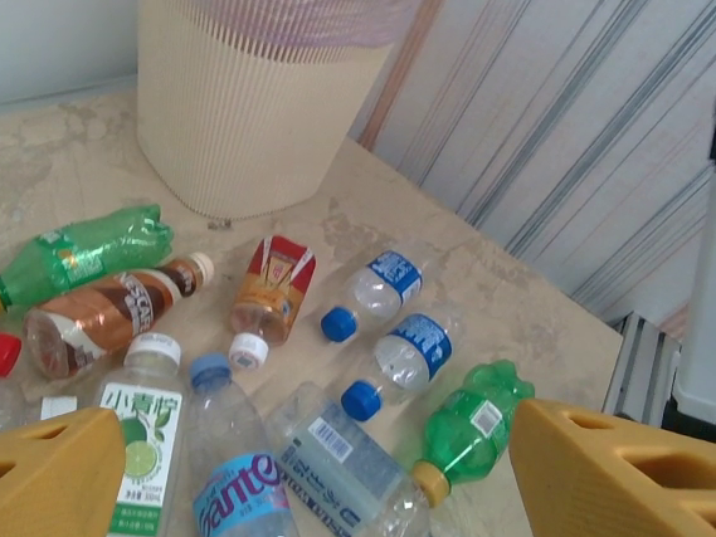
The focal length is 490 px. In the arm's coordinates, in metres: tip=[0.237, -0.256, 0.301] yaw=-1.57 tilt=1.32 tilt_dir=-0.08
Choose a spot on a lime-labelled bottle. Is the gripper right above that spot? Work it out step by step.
Lime-labelled bottle: at (468, 430)
Where the gripper would land: below the image
Offset right in the image ≈ 0.202 m
Offset up in the image ≈ 0.148 m
Image right, in the arm's axes = (cos(yaw), sin(yaw)) = (cos(-1.57), sin(-1.57)) = (0.001, -1.000)
Image up, in the arm's axes = (-sin(yaw), cos(yaw)) = (1.000, 0.001)
Move = offset right × image right + offset up × image up = 0.202 × (0.001, -1.000) + 0.148 × (1.000, 0.001) = (0.148, -0.202) m
Goal = tip + move = (0.237, -0.256) + (0.148, -0.202) = (0.385, -0.458) m
Length of the move = √(0.148² + (-0.202)²) = 0.250 m
Lined up (within 0.02 m)? 0.250 ≥ 0.02, so no
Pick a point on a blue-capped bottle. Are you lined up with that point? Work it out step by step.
Blue-capped bottle: at (409, 355)
Where the gripper would land: below the image
Offset right in the image ≈ 0.161 m
Offset up in the image ≈ 0.211 m
Image right, in the arm's axes = (cos(yaw), sin(yaw)) = (cos(-1.57), sin(-1.57)) = (0.001, -1.000)
Image up, in the arm's axes = (-sin(yaw), cos(yaw)) = (1.000, 0.001)
Move = offset right × image right + offset up × image up = 0.161 × (0.001, -1.000) + 0.211 × (1.000, 0.001) = (0.211, -0.161) m
Goal = tip + move = (0.237, -0.256) + (0.211, -0.161) = (0.448, -0.417) m
Length of the move = √(0.211² + (-0.161)²) = 0.265 m
Lined up (within 0.02 m)? 0.265 ≥ 0.02, so no
